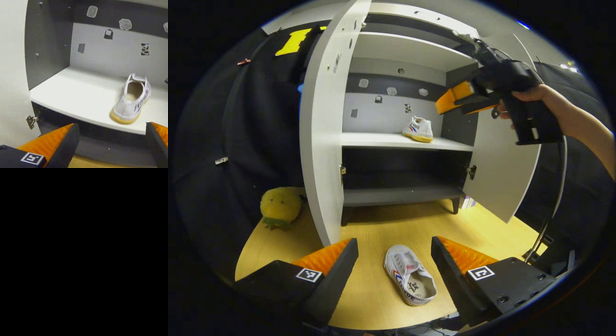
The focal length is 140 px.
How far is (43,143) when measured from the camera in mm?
112

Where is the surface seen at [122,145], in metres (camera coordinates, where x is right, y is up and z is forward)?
(0.126, -0.261, 0.440)

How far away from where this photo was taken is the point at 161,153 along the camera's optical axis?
0.08m

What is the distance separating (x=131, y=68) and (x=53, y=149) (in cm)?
45.1

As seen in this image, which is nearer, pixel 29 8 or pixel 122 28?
pixel 29 8

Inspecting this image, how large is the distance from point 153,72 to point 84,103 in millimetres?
288

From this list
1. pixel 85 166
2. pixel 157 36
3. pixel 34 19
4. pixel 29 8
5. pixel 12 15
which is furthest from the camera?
pixel 85 166

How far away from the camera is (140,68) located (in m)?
0.47

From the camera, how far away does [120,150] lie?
1.375 ft

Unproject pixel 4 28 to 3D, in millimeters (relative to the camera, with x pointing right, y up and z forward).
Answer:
(-172, 116, 223)

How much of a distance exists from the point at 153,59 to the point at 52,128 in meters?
0.48

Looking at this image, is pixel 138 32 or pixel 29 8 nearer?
pixel 29 8

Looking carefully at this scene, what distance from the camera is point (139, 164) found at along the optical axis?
354 mm

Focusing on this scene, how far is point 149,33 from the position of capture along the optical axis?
391mm

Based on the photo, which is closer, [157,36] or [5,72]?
[5,72]

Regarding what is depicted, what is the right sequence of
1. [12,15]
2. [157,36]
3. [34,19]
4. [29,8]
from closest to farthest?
[12,15] < [29,8] < [34,19] < [157,36]

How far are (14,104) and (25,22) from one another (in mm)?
230

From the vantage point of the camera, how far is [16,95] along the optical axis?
1.069ft

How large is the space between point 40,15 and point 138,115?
1.236ft

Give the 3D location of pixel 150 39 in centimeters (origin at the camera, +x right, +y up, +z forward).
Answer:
(22.3, 16.9, 40.2)

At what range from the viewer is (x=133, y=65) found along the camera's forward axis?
18.66 inches

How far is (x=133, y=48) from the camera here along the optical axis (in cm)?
44.3

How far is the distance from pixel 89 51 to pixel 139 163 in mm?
505
